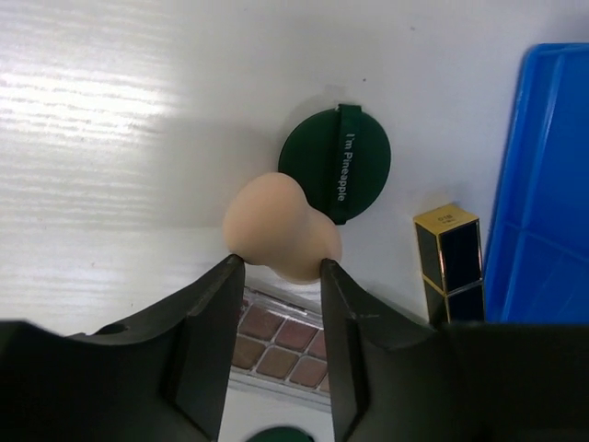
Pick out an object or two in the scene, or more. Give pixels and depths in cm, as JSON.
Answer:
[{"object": "sponge", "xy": [281, 229], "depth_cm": 14.0}, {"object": "lipstick tube", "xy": [447, 249], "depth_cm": 17.3}, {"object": "palette", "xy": [276, 340], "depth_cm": 18.8}, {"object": "green compact", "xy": [337, 164], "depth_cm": 15.6}]

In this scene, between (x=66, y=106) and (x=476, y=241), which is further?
(x=476, y=241)

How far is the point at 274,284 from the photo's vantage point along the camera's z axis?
181 millimetres

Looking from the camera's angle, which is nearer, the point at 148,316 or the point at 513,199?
the point at 148,316

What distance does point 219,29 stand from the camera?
136 mm

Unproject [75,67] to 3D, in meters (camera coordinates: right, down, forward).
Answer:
(-0.080, -0.057, 0.130)

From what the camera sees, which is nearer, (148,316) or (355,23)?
(148,316)

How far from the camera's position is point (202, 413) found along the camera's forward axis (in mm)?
89

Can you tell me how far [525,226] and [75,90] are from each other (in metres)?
0.207

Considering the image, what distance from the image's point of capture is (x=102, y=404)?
0.050 metres

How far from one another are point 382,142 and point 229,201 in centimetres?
7.3

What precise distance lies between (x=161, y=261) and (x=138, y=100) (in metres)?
0.069

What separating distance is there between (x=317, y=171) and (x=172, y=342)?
0.350ft

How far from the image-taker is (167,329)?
0.242 feet

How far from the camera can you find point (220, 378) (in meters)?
0.108

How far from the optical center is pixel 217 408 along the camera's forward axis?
0.106 m

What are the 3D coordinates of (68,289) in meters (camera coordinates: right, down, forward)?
(-0.100, 0.029, 0.158)

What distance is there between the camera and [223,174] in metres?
0.156
